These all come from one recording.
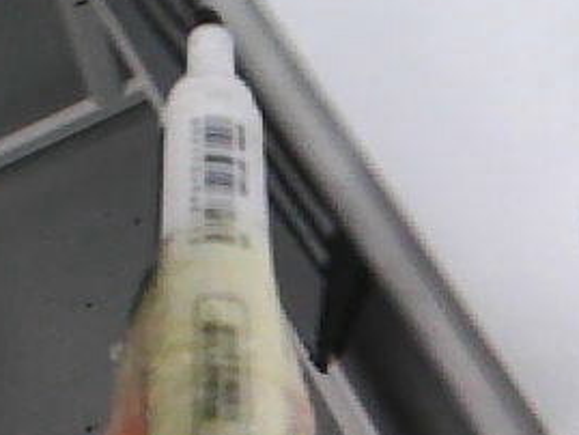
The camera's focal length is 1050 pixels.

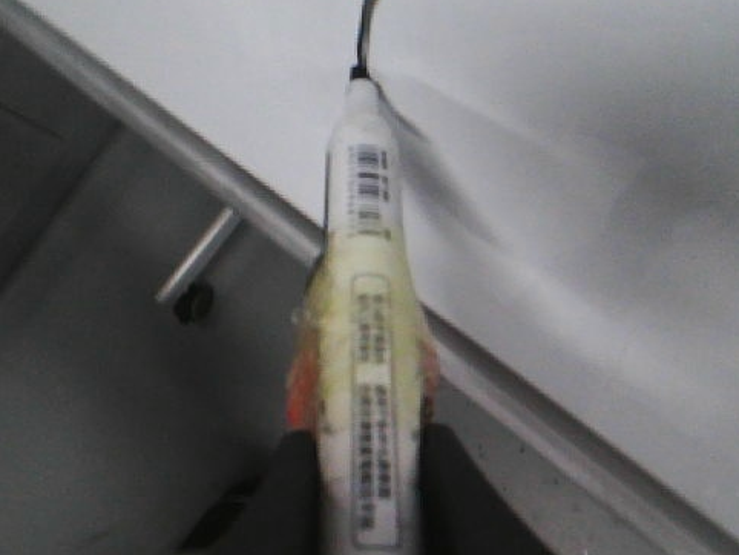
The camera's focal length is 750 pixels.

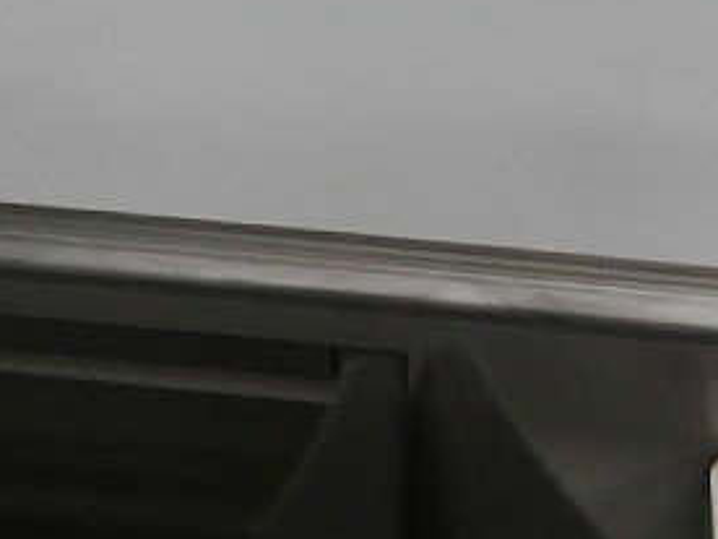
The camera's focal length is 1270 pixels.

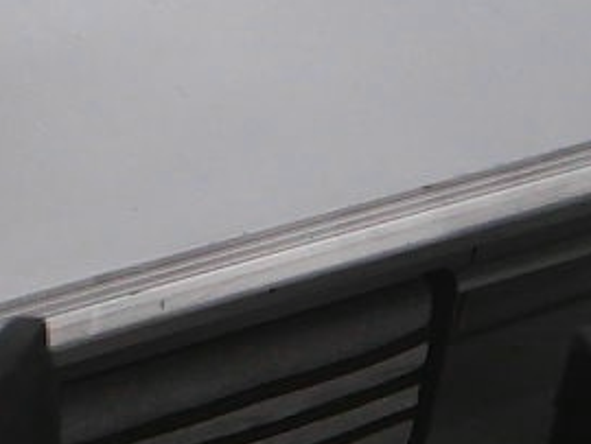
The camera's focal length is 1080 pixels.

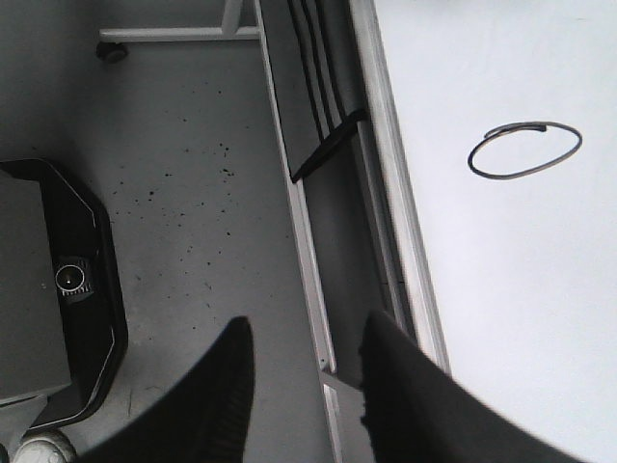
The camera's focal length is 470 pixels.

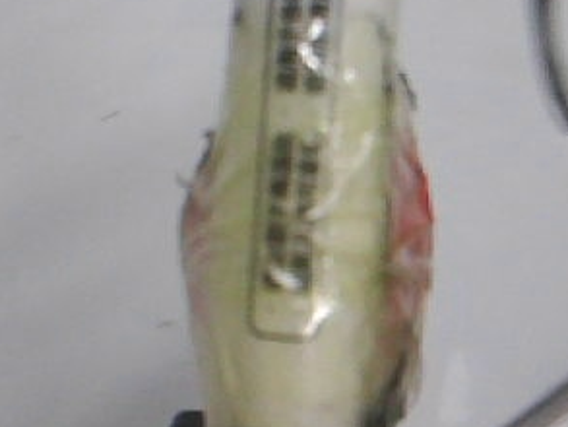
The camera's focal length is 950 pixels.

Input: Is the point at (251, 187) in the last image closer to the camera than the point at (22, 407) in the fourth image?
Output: yes
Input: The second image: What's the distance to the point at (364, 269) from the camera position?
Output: 12.0 centimeters
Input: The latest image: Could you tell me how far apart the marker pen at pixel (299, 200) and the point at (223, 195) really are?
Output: 0.7 centimeters
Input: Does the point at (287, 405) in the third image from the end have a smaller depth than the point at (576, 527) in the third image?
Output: no
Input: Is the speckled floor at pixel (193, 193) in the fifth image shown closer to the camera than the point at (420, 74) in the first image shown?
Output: no
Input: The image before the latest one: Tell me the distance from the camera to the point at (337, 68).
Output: 49.3 centimeters
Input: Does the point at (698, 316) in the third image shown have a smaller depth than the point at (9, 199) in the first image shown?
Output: yes
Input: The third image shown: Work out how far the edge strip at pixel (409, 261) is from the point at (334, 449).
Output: 27.3 centimeters
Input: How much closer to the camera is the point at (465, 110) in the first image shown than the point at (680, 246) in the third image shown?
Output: 6.1 centimeters
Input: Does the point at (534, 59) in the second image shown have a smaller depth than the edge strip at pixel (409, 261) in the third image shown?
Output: yes
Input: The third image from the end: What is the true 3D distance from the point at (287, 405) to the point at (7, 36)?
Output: 24.3 centimeters
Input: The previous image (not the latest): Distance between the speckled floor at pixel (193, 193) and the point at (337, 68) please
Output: 69.6 centimeters
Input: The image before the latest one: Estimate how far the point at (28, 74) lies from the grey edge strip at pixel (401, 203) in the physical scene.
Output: 105.0 centimeters
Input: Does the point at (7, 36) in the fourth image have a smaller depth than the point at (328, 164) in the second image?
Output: no
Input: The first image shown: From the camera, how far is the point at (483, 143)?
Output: 29.0 centimeters
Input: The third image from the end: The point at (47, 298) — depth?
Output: 32.0 centimeters
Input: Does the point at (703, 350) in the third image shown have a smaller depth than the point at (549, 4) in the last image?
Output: no
